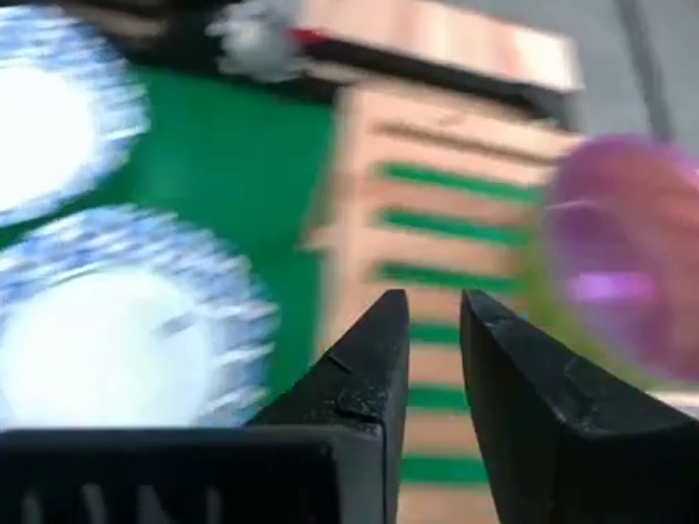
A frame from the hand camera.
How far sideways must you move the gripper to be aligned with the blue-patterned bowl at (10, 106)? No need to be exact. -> left 11 in
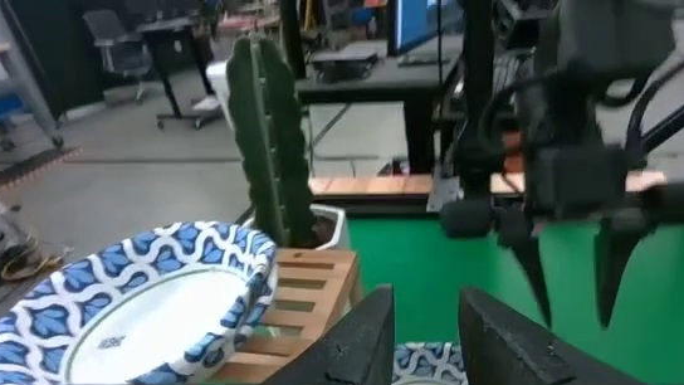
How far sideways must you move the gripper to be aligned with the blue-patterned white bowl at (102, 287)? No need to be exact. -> left 9 in
